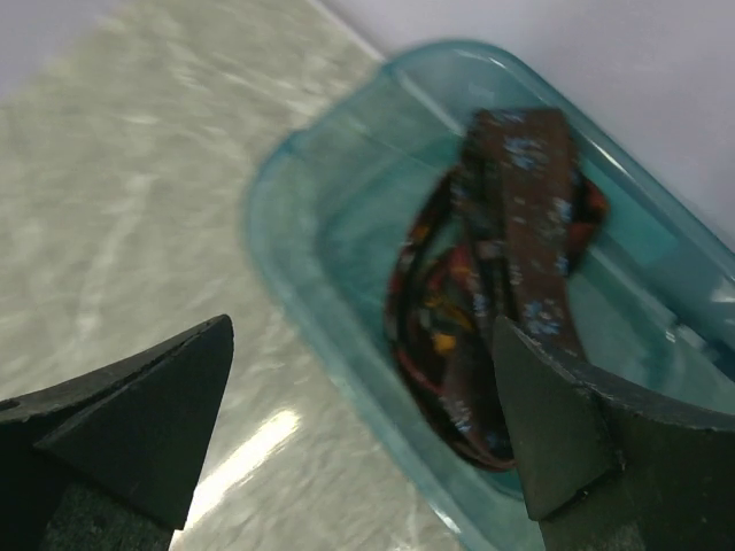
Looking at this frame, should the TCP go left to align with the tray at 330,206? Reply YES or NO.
YES
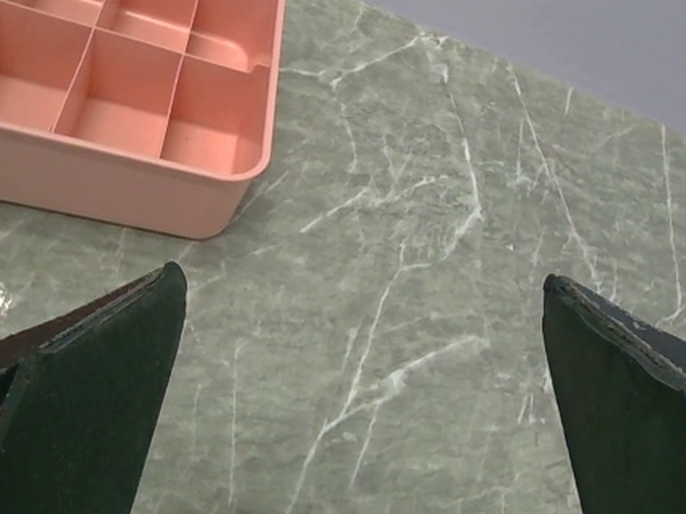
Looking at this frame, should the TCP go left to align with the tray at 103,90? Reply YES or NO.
YES
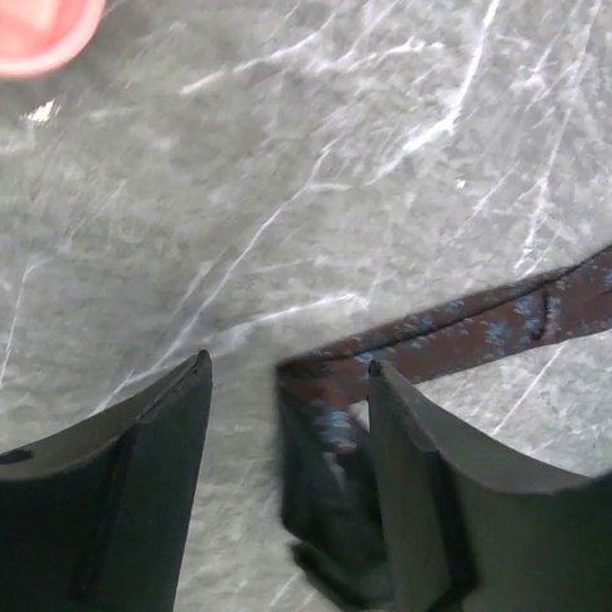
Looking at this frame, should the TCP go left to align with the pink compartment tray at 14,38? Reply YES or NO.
YES
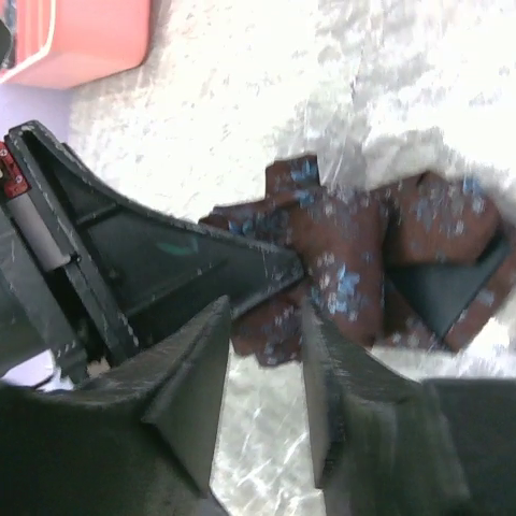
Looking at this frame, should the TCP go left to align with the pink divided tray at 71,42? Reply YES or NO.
YES
